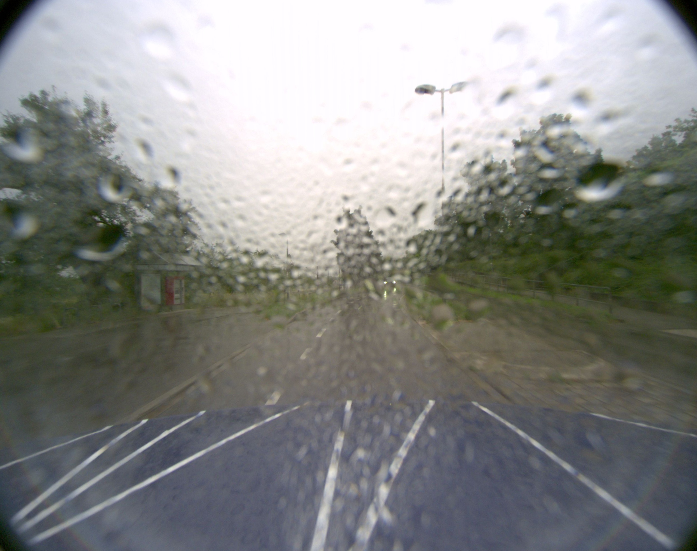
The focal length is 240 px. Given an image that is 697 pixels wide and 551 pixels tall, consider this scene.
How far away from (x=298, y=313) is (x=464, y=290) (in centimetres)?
1661

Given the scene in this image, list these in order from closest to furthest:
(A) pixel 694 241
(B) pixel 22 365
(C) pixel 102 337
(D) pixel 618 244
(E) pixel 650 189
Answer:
(B) pixel 22 365, (C) pixel 102 337, (A) pixel 694 241, (E) pixel 650 189, (D) pixel 618 244

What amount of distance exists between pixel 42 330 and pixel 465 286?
2656 cm

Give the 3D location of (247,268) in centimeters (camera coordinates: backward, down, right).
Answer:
(-2451, -99, -1024)

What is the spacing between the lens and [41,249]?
874cm

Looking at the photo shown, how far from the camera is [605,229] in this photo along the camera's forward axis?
41.1 feet

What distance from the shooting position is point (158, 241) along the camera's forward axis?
11.9 m

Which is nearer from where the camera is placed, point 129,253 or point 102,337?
point 102,337

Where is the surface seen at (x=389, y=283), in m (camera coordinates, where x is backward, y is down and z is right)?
(-39.54, 0.93, 6.35)

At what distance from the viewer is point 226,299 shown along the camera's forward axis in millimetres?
17071

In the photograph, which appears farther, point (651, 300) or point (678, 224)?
point (678, 224)

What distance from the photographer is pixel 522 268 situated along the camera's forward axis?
18.2m

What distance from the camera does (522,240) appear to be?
29814 millimetres

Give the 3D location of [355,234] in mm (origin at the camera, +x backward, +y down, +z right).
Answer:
(-30728, -5519, 703)

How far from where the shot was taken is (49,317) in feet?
30.9

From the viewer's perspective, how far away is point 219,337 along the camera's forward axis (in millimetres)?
7036

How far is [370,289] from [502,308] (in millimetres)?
16520

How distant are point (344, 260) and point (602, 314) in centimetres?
2502

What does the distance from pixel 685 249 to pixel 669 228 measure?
995 millimetres

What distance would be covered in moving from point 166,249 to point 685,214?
73.2ft

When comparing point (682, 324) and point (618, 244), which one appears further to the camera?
point (618, 244)

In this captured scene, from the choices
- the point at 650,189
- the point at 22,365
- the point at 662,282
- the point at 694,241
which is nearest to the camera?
the point at 22,365

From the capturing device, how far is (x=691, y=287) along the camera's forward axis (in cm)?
795
